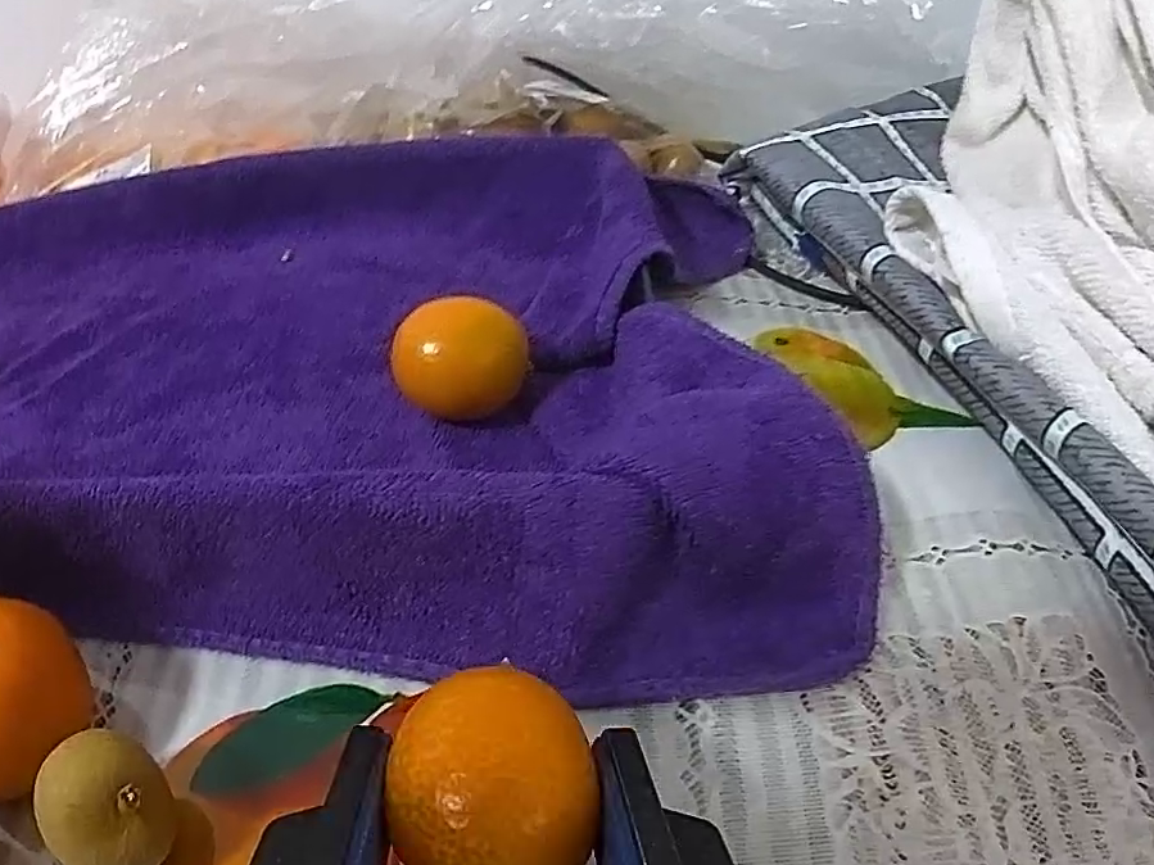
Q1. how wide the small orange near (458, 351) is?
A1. Looks like 3.5 cm.

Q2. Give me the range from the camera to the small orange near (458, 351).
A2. It's roughly 18.9 cm from the lens.

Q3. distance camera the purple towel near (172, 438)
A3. Estimated at 21.3 cm.

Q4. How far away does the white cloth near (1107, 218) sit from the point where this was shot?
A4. Maybe 16.3 cm.

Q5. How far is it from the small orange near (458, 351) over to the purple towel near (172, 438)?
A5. Just about 8.8 cm.

